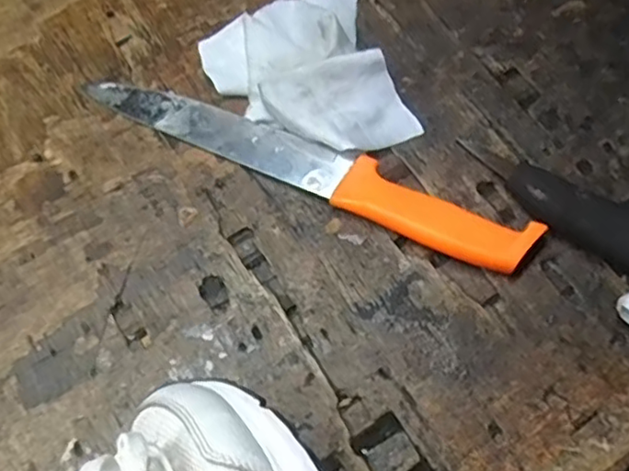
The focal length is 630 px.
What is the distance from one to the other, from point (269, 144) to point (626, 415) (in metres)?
0.250

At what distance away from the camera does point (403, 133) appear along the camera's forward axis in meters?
0.393

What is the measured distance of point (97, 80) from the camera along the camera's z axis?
0.415m

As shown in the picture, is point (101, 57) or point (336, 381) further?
point (101, 57)

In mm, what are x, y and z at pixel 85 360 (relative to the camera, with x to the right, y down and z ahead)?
(-125, 68, 346)

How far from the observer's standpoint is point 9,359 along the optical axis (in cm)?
34.7

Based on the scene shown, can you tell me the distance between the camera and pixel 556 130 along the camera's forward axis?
1.278ft

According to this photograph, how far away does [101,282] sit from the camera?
36.3 cm

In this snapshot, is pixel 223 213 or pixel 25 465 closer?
pixel 25 465

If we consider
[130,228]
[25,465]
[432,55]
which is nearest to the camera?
[25,465]

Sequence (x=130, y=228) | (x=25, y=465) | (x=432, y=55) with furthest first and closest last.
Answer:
(x=432, y=55), (x=130, y=228), (x=25, y=465)

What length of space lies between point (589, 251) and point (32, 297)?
1.046 ft

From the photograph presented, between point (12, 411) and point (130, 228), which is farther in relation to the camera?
point (130, 228)

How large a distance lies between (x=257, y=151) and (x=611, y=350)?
23.2 cm

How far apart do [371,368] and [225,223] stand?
0.395 feet

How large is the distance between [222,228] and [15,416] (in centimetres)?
14.9

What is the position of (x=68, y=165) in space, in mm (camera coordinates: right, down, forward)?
(-153, -43, 393)

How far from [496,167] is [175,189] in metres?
0.195

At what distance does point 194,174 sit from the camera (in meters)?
0.387

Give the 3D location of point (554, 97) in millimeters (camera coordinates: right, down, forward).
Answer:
(153, -88, 398)

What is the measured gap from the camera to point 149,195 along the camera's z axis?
38.3 centimetres

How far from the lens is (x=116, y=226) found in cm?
37.6

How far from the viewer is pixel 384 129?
39.1 centimetres
